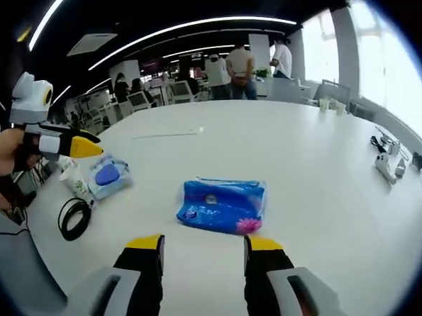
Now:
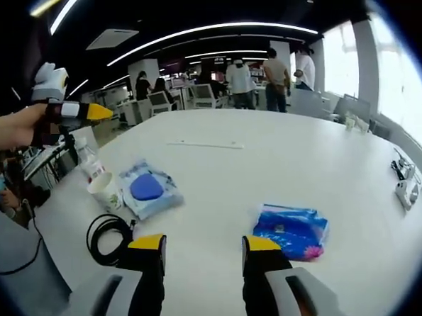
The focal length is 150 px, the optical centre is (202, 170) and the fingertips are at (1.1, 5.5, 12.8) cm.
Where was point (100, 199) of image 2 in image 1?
[69, 185]
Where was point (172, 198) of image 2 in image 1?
[123, 180]
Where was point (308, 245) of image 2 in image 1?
[245, 217]
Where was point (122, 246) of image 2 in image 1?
[81, 221]
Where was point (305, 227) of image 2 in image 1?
[242, 199]
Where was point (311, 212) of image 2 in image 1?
[253, 184]
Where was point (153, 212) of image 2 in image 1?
[107, 193]
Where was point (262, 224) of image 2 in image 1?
[191, 195]
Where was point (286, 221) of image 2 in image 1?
[217, 192]
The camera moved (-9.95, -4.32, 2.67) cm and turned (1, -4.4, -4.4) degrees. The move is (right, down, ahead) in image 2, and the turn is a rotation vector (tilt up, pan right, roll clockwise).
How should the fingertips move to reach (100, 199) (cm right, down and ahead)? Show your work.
In image 1: (69, 185)
Lens distortion: too large to triangulate
Estimated depth ≈ 25.5 cm
Right of the camera ≈ -21.2 cm
Down from the camera ≈ 6.0 cm
From the fingertips = (right, down, depth) - fingertips = (-21.2, 6.0, 25.5) - (1.1, 5.5, 12.8) = (-22.3, 0.5, 12.7) cm
Would the fingertips close on that exact spot? no
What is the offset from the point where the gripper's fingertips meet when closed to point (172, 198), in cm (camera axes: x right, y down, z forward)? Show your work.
In image 1: (123, 180)
Lens distortion: too large to triangulate
Estimated depth ≈ 31.0 cm
Right of the camera ≈ -6.3 cm
Down from the camera ≈ 5.9 cm
From the fingertips = (right, down, depth) - fingertips = (-6.3, 5.9, 31.0) - (1.1, 5.5, 12.8) = (-7.4, 0.4, 18.2) cm
Would the fingertips close on that exact spot? no
